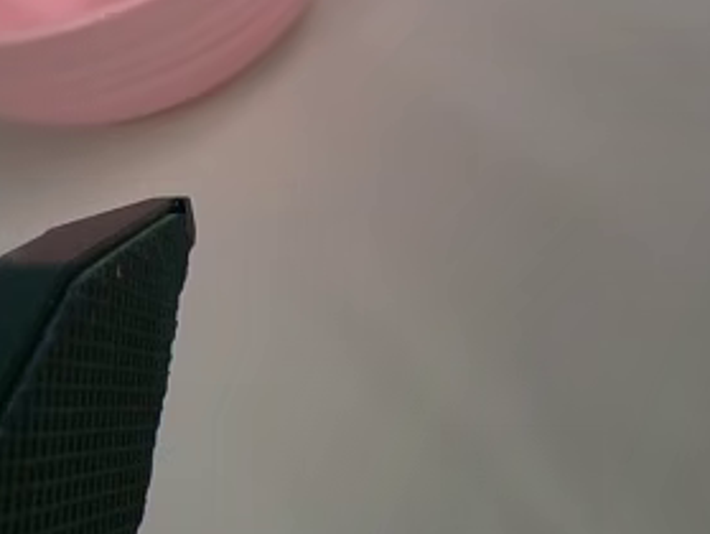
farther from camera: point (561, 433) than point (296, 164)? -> no
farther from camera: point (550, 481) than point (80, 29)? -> no
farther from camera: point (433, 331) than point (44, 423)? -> yes
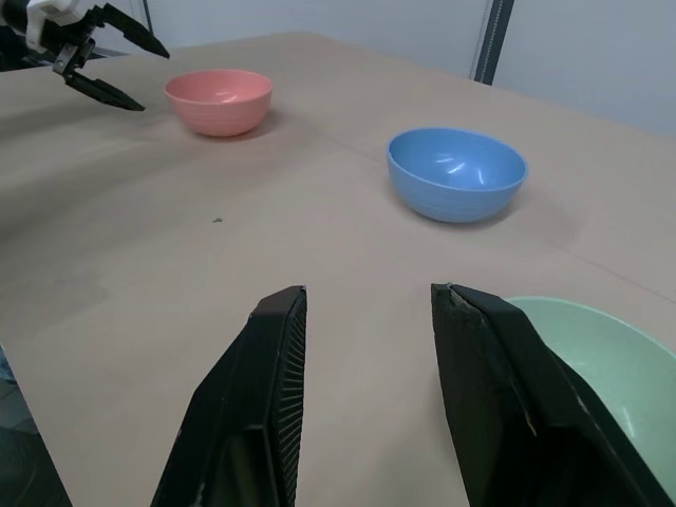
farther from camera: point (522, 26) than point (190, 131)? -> yes
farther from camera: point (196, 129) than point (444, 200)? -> yes
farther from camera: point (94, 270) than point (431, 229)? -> no
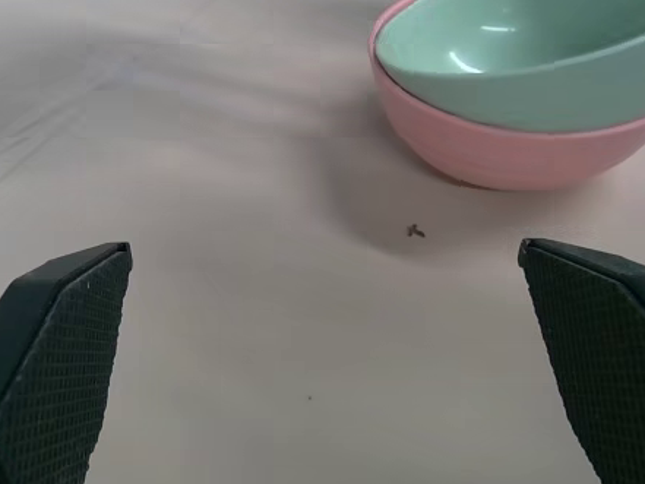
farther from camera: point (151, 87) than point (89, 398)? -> yes
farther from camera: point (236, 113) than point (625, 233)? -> yes
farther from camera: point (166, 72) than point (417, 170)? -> yes
